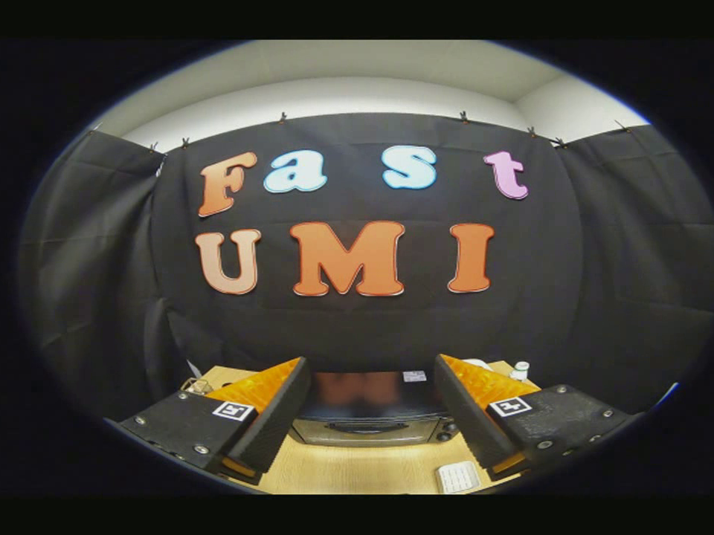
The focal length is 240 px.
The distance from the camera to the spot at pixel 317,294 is 0.883 meters.
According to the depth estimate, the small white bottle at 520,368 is 0.566 meters from the camera.
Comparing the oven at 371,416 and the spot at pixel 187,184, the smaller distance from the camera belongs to the oven at 371,416.
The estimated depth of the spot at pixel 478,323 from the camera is 0.835 meters.
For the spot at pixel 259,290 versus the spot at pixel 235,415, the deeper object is the spot at pixel 259,290.
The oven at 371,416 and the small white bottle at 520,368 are 0.505 meters apart.
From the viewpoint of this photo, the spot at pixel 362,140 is 0.824 meters away.
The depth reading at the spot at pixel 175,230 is 0.885 meters.
